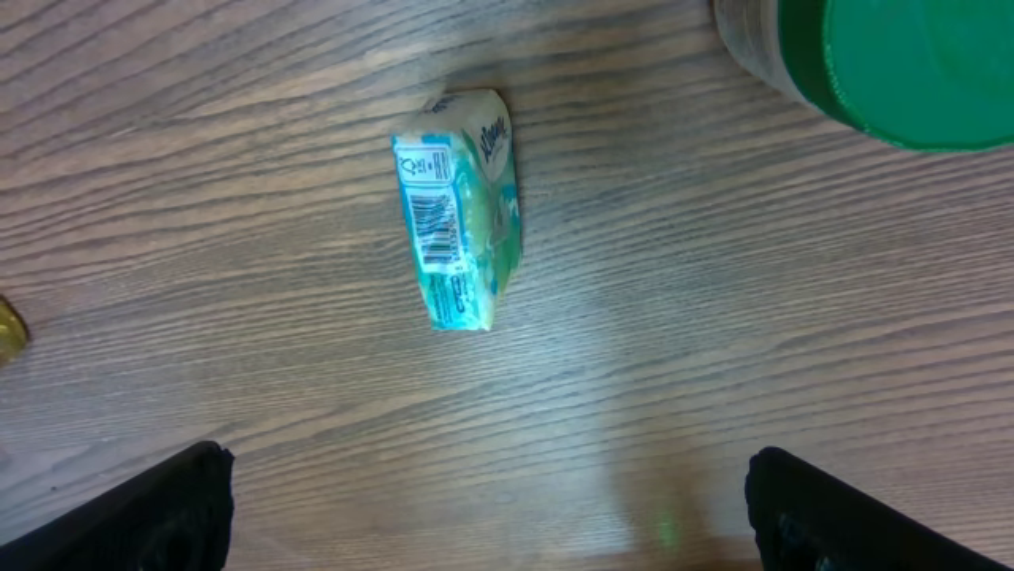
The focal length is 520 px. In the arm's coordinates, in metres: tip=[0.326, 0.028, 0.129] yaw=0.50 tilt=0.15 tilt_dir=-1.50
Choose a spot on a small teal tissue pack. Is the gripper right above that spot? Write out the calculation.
Small teal tissue pack: at (460, 213)
Going straight down, the gripper lands at: (525, 190)
Error right in the picture ~ -0.019 m
Error up in the picture ~ 0.014 m (as if seen from straight overhead; perspective puts the point's pixel below the landing spot)
Picture right, in the arm's axes = (cos(yaw), sin(yaw)) = (cos(0.50), sin(0.50)) = (0.878, 0.479)
Picture up, in the arm's axes = (-sin(yaw), cos(yaw)) = (-0.479, 0.878)
Move = error right * picture right + error up * picture up = -0.019 * (0.878, 0.479) + 0.014 * (-0.479, 0.878) = (-0.023, 0.003) m
Target = tip + move = (0.326, 0.028) + (-0.023, 0.003) = (0.303, 0.031) m
Distance to move = sqrt((-0.023)**2 + 0.003**2) = 0.023 m
Lined up (within 0.02 m)? 0.023 >= 0.02, so no
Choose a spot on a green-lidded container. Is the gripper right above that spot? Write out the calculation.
Green-lidded container: at (888, 64)
Going straight down, the gripper lands at: (525, 190)
Error right in the picture ~ 0.073 m
Error up in the picture ~ 0.064 m
Picture right, in the arm's axes = (cos(yaw), sin(yaw)) = (cos(0.50), sin(0.50)) = (0.878, 0.479)
Picture up, in the arm's axes = (-sin(yaw), cos(yaw)) = (-0.479, 0.878)
Move = error right * picture right + error up * picture up = 0.073 * (0.878, 0.479) + 0.064 * (-0.479, 0.878) = (0.033, 0.091) m
Target = tip + move = (0.326, 0.028) + (0.033, 0.091) = (0.359, 0.119) m
Distance to move = sqrt(0.033**2 + 0.091**2) = 0.097 m
Lined up (within 0.02 m)? 0.097 >= 0.02, so no
